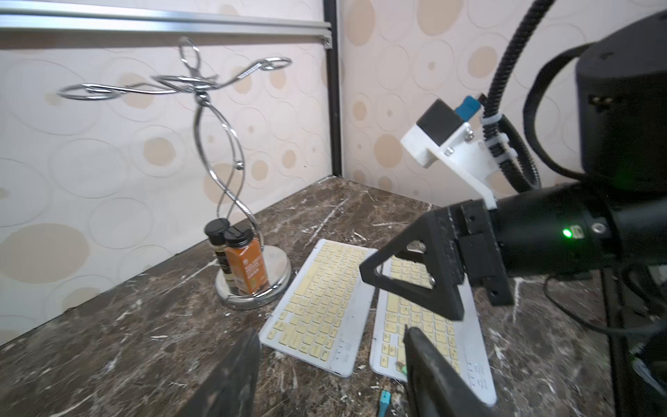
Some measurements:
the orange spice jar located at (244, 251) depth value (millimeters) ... 363
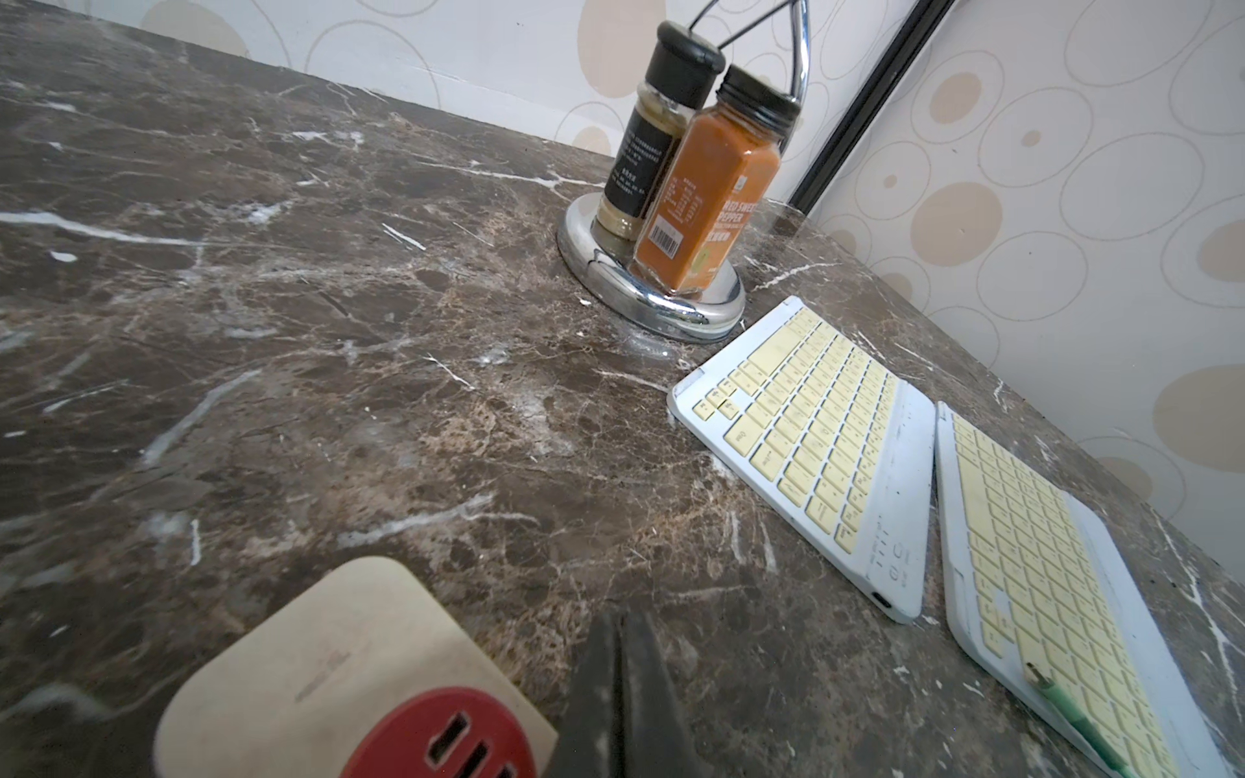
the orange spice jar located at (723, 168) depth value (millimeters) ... 222
